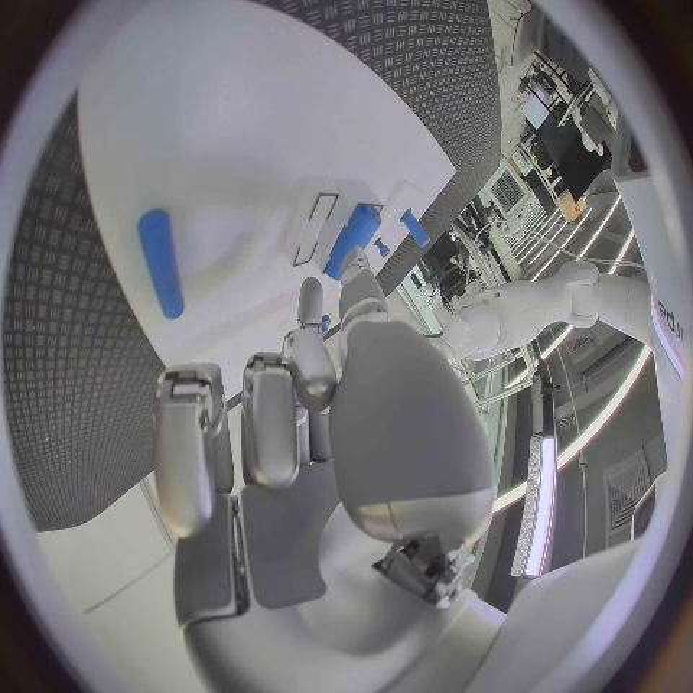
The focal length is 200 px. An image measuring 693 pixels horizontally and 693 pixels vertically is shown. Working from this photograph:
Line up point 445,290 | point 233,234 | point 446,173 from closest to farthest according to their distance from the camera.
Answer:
point 233,234 → point 446,173 → point 445,290

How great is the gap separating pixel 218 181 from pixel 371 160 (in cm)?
11.1

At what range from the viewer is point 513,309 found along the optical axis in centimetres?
28.4

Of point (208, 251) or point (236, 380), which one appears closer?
point (208, 251)

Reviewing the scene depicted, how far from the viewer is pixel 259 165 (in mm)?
76

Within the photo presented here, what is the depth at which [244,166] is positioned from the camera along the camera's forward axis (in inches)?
2.83

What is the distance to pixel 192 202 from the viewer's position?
0.216ft

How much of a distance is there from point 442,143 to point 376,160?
0.116 meters

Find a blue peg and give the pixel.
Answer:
(160, 260)

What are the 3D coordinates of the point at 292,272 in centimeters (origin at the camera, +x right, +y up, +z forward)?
(-4.4, 5.5, 17.4)

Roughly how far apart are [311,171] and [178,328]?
0.127 meters

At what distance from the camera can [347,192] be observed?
4.79 inches

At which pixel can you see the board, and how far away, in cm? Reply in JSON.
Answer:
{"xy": [218, 173], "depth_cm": 6.5}

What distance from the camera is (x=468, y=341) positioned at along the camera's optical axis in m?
0.315

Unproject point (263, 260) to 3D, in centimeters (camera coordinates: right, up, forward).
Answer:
(-5.7, 5.1, 13.4)

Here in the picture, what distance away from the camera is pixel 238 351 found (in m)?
0.217

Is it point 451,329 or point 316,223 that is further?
point 451,329

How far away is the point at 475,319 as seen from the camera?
312 mm

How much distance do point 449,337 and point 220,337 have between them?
1.187ft
